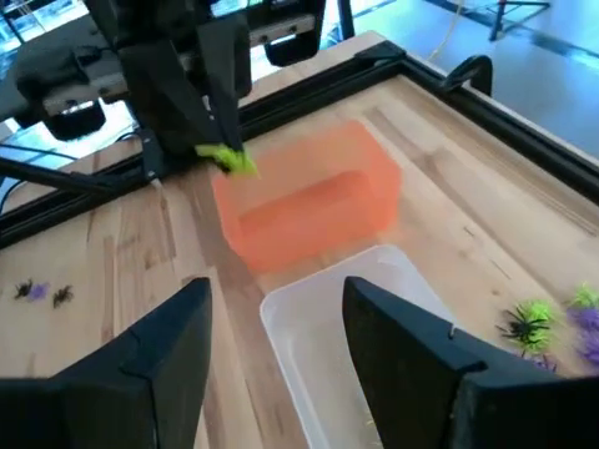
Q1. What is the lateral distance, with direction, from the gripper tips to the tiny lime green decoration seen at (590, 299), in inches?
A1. Close to 10.4 inches to the right.

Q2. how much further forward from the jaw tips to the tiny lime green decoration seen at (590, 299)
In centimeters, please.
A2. Roughly 18.1 centimeters ahead of the tips.

